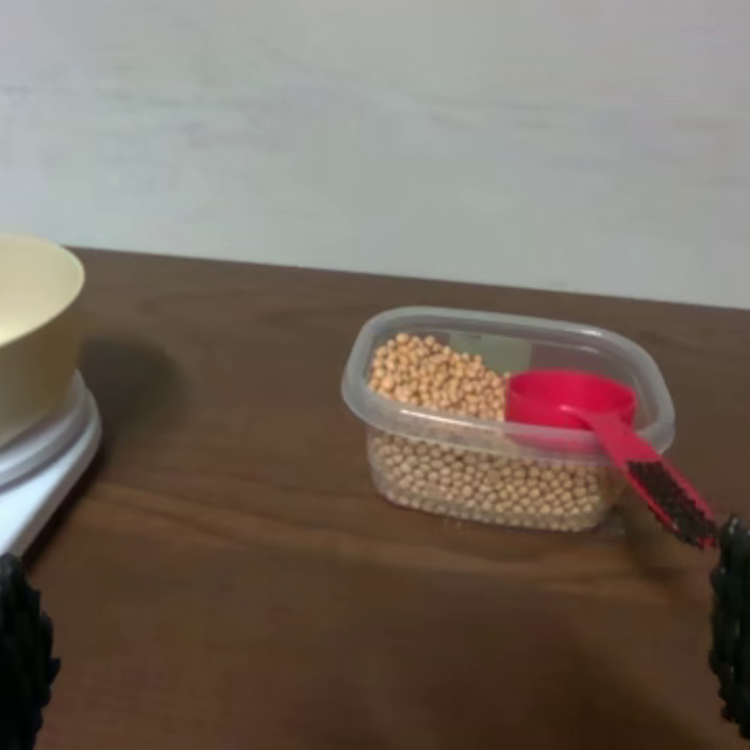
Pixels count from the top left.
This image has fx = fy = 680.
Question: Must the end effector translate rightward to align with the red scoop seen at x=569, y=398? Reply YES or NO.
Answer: YES

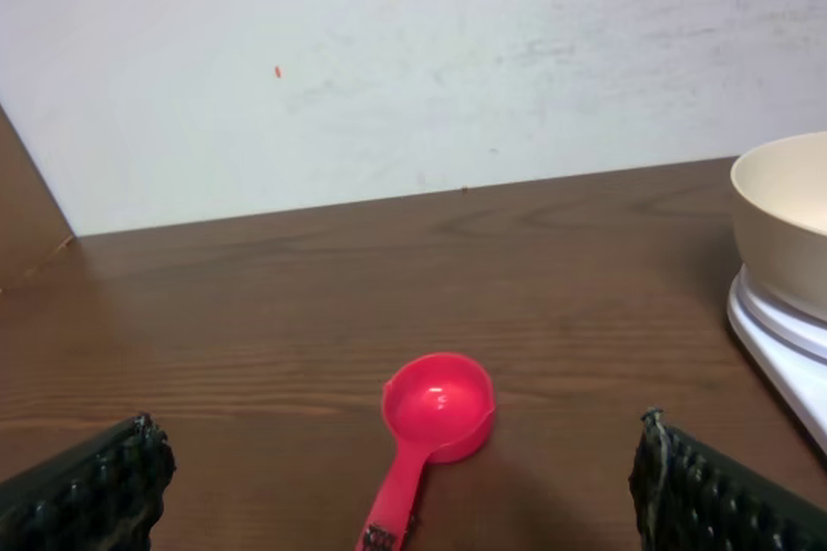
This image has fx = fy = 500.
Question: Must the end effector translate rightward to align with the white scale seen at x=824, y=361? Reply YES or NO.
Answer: YES

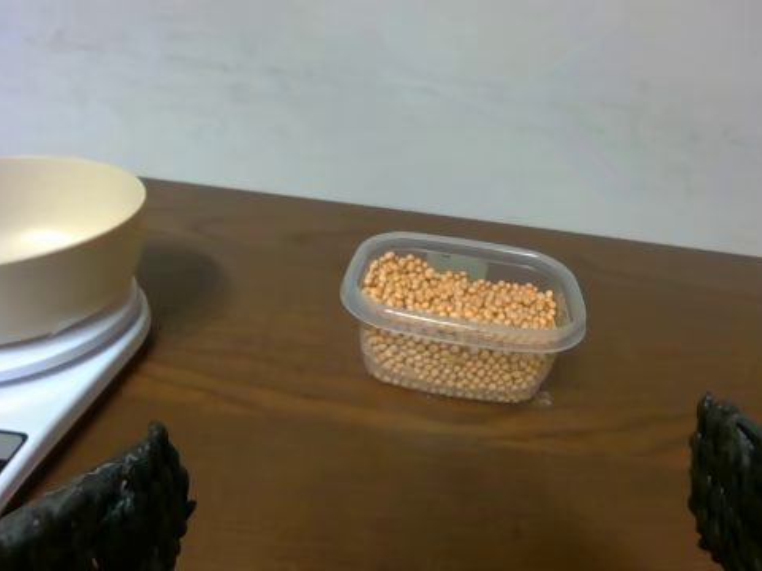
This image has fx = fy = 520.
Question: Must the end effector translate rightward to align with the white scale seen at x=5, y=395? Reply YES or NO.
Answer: NO

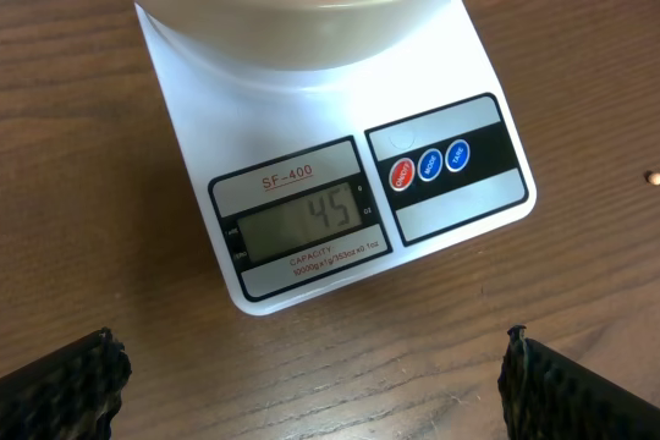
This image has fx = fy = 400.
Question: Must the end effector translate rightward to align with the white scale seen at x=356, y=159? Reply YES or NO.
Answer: YES

